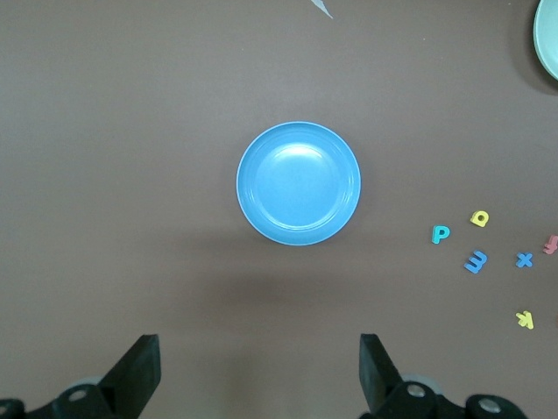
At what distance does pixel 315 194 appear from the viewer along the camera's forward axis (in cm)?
56.1

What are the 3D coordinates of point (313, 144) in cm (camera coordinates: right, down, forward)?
(5.5, -10.5, 54.8)

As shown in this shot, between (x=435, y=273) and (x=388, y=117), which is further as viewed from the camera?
(x=435, y=273)

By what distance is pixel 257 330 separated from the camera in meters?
0.60

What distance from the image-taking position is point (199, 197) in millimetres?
567

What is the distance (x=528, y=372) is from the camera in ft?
2.01

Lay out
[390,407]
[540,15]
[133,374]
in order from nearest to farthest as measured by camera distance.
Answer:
[390,407] → [133,374] → [540,15]

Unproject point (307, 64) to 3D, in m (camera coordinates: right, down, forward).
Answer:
(0.046, -0.229, 0.536)

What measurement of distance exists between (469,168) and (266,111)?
350mm

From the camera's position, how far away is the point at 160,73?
1.764 feet

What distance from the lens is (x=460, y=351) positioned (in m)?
0.61

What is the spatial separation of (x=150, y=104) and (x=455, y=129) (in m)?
0.50

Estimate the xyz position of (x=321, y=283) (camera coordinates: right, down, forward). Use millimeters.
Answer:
(75, 129, 588)

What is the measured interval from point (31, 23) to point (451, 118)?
26.61 inches

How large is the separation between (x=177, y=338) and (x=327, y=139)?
0.43 m

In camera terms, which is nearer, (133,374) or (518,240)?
(133,374)

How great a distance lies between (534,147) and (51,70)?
0.79m

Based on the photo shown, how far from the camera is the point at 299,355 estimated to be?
607 mm

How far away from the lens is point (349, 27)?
1.733 ft

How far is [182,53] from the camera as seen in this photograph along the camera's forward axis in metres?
0.53

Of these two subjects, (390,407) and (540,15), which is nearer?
(390,407)

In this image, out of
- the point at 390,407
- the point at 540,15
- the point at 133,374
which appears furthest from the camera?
the point at 540,15

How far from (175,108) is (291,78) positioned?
191 millimetres
